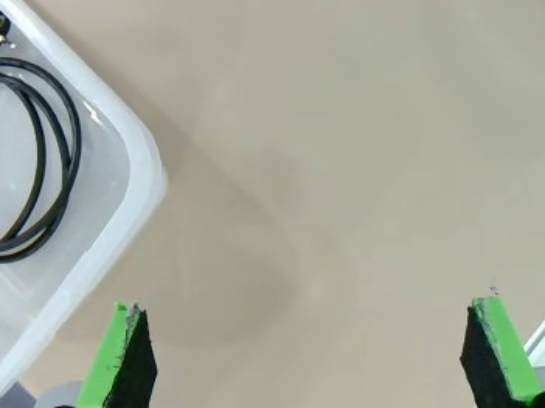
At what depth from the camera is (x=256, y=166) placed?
1.253ft

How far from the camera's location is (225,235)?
383 millimetres

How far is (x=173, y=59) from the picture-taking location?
388 millimetres

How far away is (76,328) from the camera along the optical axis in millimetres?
391

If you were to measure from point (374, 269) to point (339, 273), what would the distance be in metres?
0.024

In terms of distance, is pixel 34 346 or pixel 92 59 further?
pixel 92 59

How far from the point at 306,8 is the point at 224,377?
0.873 ft

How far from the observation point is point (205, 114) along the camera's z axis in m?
0.385

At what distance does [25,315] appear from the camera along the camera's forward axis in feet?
1.270

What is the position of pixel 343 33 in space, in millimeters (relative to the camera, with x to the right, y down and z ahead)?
(49, -119, 378)

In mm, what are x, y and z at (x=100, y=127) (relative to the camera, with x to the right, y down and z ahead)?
(-123, -53, 386)

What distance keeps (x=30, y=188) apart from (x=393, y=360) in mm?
284

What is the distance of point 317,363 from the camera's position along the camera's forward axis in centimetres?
37.6

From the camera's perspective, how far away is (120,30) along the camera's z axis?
0.392 m

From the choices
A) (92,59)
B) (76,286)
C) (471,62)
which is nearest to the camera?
(76,286)

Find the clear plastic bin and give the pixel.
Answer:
[132,137]

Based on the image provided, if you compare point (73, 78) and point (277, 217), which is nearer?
point (73, 78)
